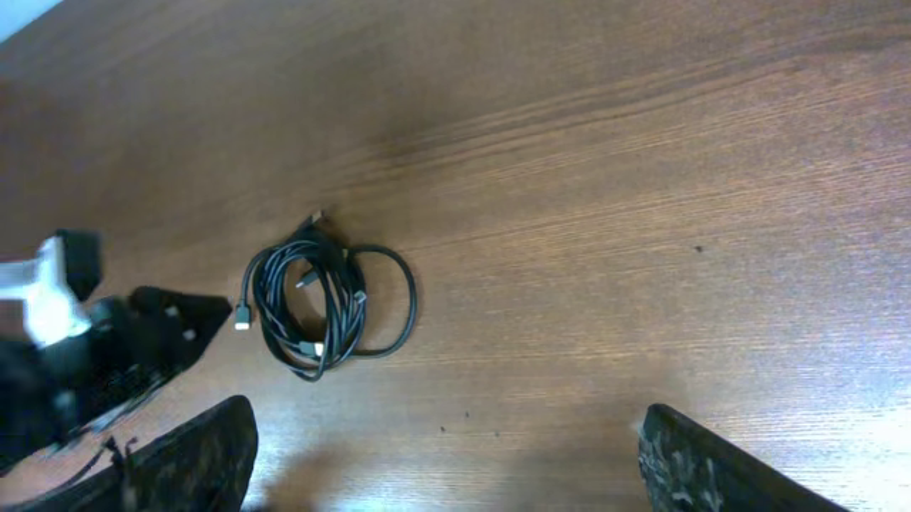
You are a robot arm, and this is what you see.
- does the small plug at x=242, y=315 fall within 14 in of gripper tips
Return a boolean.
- false
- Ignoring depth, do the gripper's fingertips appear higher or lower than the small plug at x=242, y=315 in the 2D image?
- lower
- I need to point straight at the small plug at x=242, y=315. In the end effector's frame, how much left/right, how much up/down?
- 8.7 in to the left and 7.3 in down
